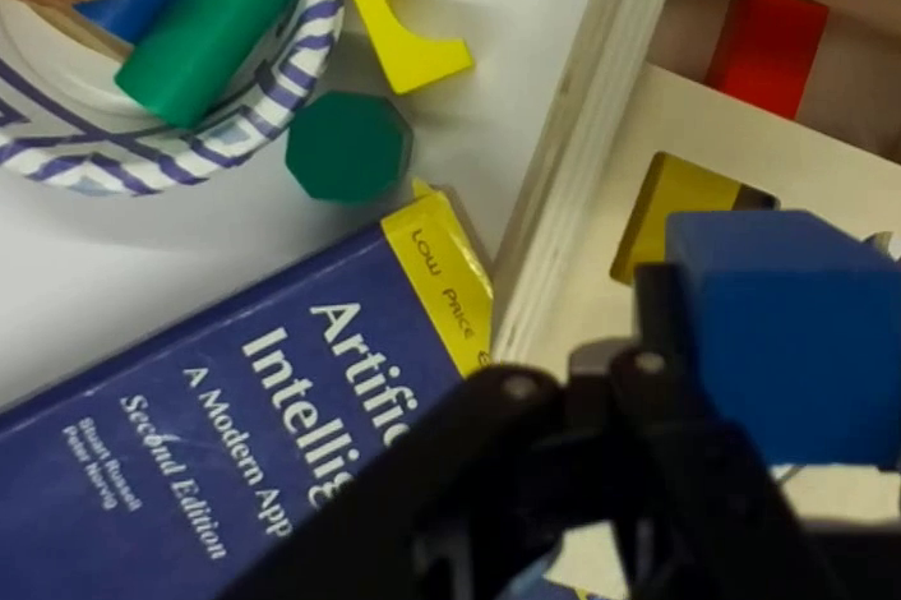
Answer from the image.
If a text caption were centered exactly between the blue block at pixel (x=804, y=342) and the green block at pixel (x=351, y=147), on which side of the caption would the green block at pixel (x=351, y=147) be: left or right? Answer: Left
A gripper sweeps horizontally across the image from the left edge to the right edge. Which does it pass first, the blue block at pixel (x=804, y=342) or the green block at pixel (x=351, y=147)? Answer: The green block
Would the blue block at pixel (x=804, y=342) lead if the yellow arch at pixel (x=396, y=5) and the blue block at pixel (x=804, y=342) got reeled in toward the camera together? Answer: Yes
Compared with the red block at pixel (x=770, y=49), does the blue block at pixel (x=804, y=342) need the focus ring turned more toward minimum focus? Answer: Yes
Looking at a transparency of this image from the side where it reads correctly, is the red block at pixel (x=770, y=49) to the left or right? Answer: Right
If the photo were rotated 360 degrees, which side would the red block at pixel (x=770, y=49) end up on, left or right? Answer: Right
